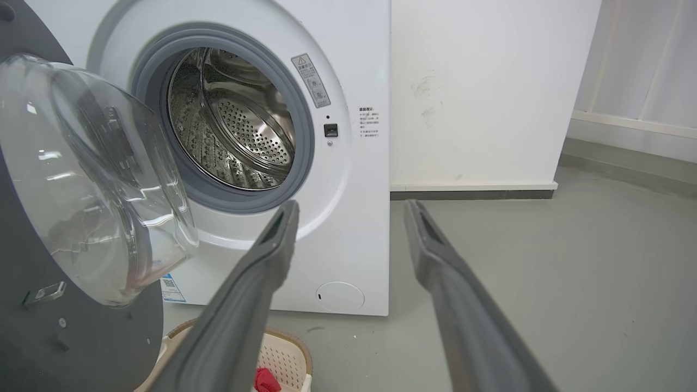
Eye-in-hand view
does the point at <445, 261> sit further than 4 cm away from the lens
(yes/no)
yes
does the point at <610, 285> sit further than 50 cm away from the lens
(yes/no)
yes
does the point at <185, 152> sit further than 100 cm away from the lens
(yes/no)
no
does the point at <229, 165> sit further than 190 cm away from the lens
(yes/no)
no
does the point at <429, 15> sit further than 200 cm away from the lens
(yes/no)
no
